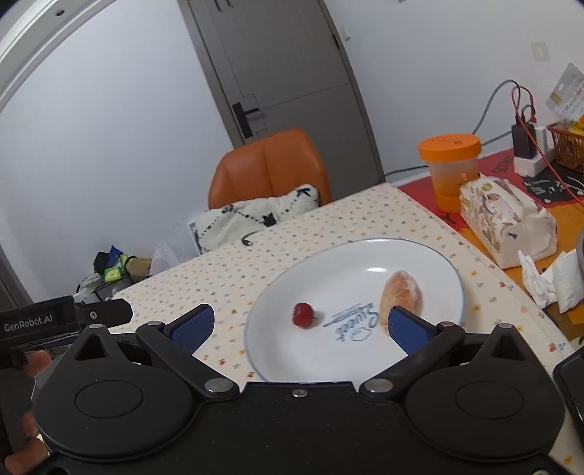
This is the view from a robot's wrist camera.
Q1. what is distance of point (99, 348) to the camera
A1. Depth: 68 millimeters.

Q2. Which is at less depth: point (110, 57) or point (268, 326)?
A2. Point (268, 326), it seems.

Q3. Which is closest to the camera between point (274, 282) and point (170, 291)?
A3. Point (274, 282) is in front.

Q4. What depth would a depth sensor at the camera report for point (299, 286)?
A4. Its depth is about 309 millimeters.

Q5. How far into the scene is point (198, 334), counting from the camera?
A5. It's 112 millimeters away.

